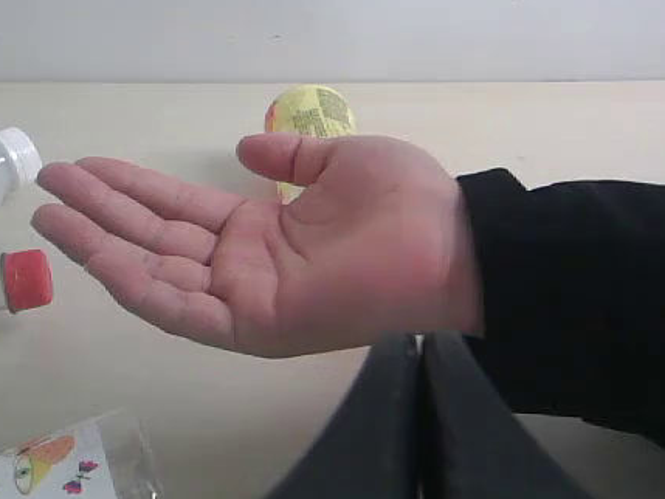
Q: Please find the distance between the red cap and the gripper's fingertips.
a) 13 inches b) 19 inches
A: a
